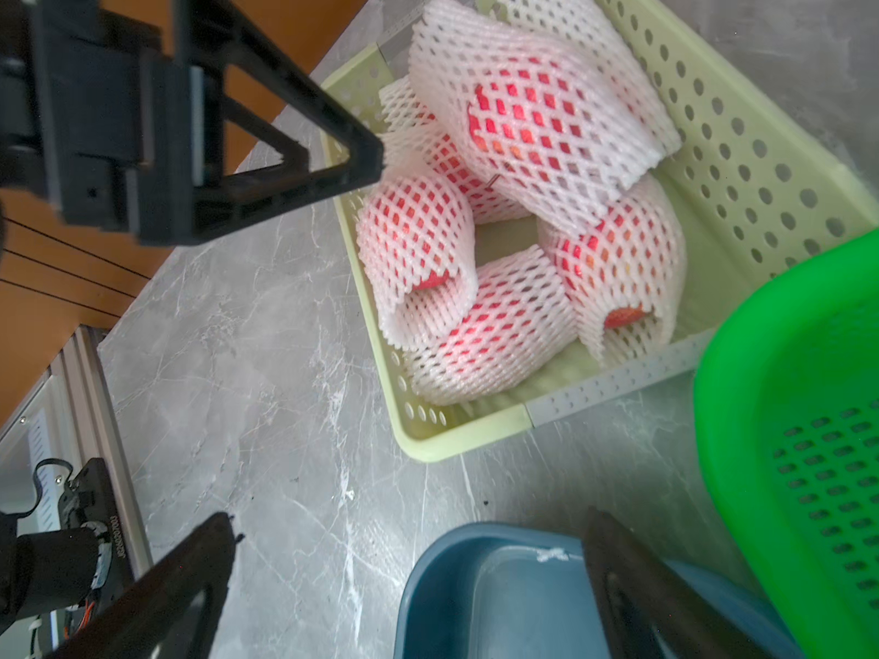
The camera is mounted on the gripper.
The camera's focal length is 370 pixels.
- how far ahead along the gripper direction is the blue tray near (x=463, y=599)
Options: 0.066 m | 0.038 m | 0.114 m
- 0.066 m
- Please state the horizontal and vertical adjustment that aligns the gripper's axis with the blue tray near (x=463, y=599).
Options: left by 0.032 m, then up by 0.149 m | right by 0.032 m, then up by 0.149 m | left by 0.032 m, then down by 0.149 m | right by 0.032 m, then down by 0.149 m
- right by 0.032 m, then down by 0.149 m
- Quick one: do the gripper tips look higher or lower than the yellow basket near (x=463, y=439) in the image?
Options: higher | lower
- lower
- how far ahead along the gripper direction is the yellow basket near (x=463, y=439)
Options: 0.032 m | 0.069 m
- 0.069 m
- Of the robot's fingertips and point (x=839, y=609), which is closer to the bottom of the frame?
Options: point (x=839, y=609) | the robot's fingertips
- point (x=839, y=609)
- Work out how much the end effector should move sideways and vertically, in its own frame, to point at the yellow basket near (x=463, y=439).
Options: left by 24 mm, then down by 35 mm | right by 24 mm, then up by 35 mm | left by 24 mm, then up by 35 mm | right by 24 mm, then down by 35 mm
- right by 24 mm, then down by 35 mm
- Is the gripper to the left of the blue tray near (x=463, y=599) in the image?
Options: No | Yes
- Yes
